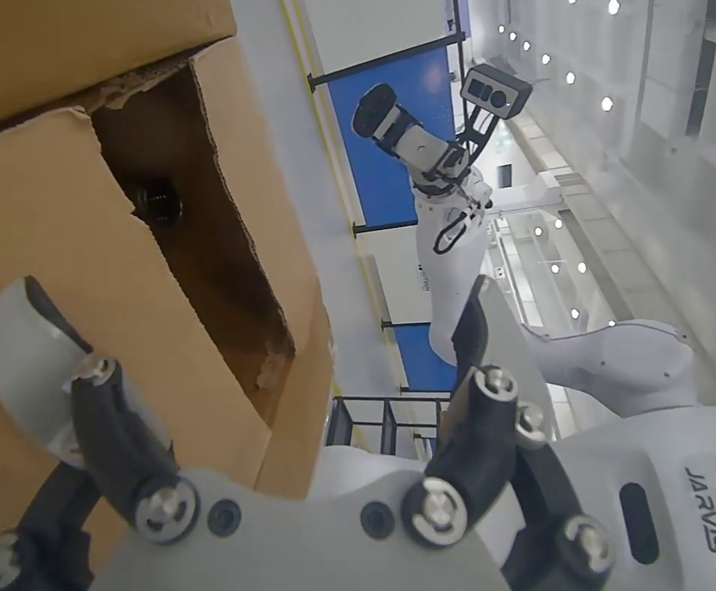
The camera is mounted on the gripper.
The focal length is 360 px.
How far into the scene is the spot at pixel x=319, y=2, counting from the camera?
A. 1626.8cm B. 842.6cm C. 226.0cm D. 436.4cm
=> C
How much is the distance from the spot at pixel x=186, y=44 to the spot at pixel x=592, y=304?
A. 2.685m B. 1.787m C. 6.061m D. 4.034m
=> C
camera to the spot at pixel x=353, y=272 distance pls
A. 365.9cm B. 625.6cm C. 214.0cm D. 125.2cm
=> A
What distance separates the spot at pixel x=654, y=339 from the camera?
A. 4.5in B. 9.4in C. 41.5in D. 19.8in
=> D
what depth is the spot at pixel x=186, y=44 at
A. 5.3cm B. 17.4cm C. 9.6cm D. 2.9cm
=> B
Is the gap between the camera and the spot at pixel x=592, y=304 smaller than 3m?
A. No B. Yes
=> A
